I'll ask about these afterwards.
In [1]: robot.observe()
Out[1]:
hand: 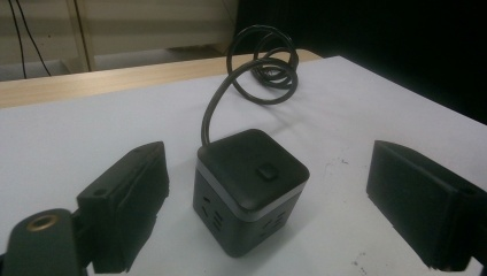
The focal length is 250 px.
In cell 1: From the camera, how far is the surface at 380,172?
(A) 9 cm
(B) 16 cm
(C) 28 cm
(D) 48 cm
(A)
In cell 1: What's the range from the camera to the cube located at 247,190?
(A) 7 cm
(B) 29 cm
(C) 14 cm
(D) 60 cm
(C)
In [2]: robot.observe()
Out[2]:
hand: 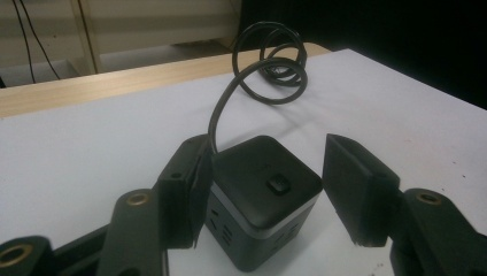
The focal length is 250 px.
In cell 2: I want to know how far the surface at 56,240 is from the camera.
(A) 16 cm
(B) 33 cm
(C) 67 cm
(A)
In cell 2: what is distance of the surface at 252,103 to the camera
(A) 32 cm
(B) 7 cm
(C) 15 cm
(A)
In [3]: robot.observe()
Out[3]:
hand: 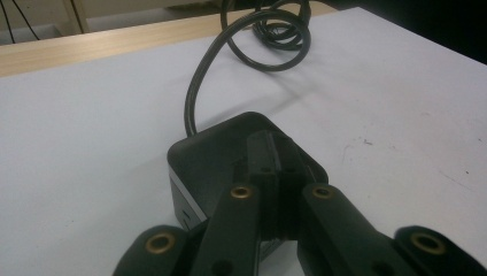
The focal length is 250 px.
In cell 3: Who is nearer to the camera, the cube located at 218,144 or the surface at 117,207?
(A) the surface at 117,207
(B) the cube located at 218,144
(B)
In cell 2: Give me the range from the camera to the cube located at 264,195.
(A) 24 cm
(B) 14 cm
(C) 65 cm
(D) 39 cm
(B)
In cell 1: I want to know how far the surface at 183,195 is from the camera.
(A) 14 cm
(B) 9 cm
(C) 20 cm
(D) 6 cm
(C)
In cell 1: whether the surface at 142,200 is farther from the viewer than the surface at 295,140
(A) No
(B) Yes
(A)
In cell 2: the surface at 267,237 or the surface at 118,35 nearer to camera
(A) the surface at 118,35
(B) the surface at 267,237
(B)
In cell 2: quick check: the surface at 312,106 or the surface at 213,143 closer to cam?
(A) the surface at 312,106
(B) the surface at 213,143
(B)
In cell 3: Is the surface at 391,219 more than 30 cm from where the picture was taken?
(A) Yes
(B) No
(B)
